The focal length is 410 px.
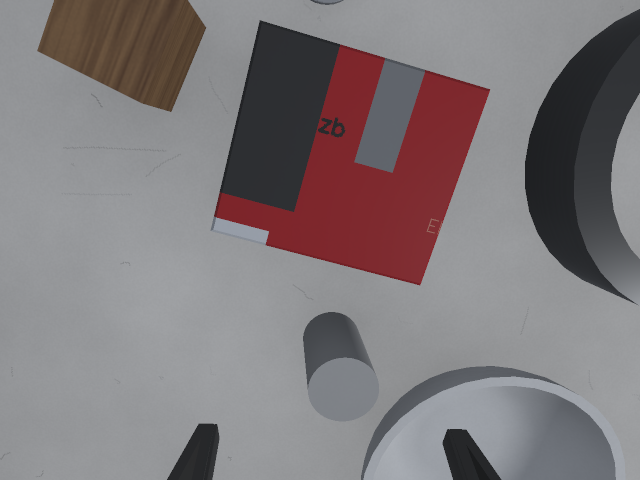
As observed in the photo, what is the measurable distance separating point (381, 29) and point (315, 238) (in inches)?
2.70

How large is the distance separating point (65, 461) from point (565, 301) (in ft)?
0.644

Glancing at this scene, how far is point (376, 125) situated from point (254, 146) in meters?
0.033

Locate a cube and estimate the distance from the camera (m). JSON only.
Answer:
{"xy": [126, 44], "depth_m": 0.098}

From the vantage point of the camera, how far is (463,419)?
15.8 cm

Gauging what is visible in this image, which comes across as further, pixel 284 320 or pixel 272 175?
pixel 284 320

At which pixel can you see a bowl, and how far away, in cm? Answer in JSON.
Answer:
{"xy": [498, 426], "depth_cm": 15.9}

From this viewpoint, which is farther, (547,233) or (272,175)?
(547,233)

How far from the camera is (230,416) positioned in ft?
0.505

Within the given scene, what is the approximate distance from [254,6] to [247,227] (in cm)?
6.8

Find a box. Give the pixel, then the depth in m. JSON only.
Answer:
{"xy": [345, 154], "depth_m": 0.111}

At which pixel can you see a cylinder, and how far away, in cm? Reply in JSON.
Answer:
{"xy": [338, 368], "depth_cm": 11.7}

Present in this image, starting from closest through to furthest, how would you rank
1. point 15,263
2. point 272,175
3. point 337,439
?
point 272,175
point 15,263
point 337,439

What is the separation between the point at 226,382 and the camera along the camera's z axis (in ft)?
0.495

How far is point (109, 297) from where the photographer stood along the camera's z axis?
14.0 centimetres

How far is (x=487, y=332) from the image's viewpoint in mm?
155

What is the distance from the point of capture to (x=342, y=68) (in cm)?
10.6

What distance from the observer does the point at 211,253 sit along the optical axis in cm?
13.9

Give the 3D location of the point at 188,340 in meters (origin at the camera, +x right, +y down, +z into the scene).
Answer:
(-0.048, 0.036, 0.146)

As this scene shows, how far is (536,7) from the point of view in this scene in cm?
13.1

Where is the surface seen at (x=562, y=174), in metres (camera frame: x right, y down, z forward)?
(0.069, -0.019, 0.124)
